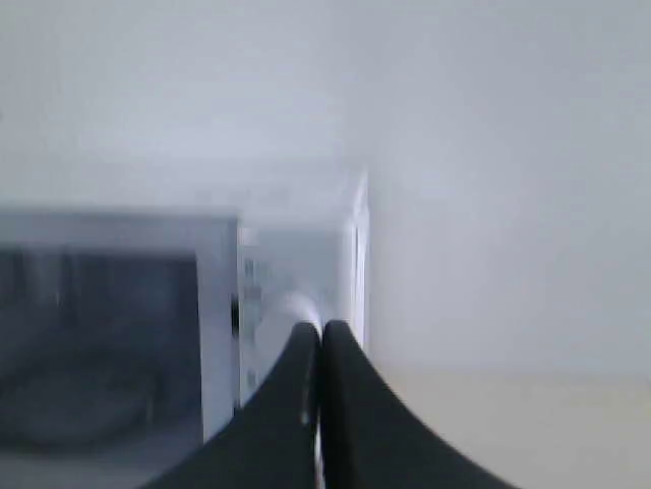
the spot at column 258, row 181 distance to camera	49.2 centimetres
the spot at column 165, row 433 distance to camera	45.6 centimetres
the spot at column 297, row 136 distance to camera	65.2 centimetres
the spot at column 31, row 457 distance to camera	44.1 centimetres
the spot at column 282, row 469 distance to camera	6.2 centimetres
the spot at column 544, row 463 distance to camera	49.9 centimetres
